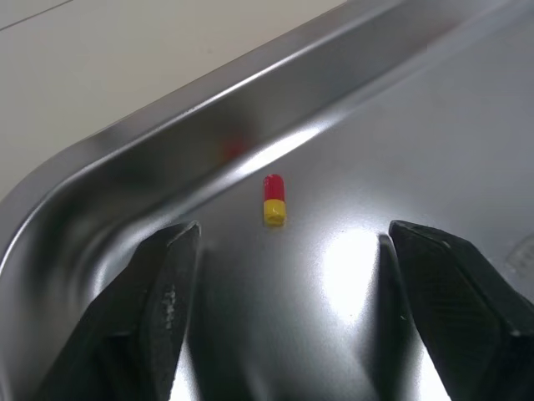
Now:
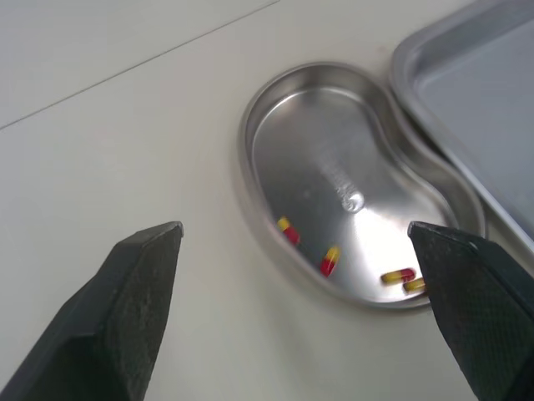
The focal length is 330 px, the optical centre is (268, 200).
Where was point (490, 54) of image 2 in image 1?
[299, 179]
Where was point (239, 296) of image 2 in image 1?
out of view
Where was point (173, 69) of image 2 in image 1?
out of view
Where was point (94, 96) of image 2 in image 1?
out of view
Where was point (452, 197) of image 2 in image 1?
out of view
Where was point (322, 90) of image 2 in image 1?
out of view
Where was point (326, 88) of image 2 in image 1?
out of view
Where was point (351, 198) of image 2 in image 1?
out of view
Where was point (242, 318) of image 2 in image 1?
out of view
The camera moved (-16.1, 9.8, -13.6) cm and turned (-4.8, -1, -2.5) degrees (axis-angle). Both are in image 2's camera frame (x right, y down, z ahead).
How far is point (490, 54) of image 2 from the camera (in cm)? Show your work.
Match in image 1: (299, 179)
Lens distortion: small
Corrected for the turn = (299, 179) rotated by (4.8, 1, 2.5) degrees = (307, 152)
Parallax in x = 307 - 490 = -183 px
Pixels from centre = 307 - 268 = 39 px
Depth = (focal length · move right - pixels from centre · move ahead) / parallax = (330 · (-16.1) - 39 · (-13.6)) / (-183) = (-5313 - (-530.4)) / (-183) = -4782.6 / (-183) = 26.1 cm
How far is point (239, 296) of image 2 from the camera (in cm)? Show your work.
Match in image 1: out of view, so can't triangulate
Depth by eye ≈ 20.1 cm
